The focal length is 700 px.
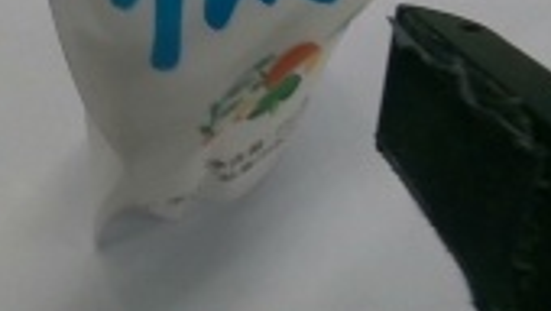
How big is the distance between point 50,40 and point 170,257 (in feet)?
0.254

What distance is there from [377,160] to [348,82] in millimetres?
26

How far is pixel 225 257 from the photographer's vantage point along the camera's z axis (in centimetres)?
19.7

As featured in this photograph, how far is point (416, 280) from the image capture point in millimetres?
207

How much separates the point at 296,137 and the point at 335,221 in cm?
2.7

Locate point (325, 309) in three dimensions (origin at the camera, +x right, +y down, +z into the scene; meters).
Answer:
(0.012, 0.040, 0.198)

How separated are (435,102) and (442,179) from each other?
1.1cm

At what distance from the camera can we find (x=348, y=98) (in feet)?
0.734

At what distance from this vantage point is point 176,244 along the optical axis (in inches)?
7.69

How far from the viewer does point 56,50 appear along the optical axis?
21.0 centimetres

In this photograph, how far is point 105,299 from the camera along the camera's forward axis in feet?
0.608

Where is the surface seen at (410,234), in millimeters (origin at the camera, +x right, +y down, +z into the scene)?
(36, 21, 211)

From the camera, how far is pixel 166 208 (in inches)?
7.29

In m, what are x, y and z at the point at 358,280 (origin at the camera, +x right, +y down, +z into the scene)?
(0.021, 0.033, 0.203)

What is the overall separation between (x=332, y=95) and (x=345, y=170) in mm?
24

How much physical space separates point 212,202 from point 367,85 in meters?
0.064

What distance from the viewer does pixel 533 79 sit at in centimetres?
9.1

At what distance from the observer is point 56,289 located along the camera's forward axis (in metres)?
0.183
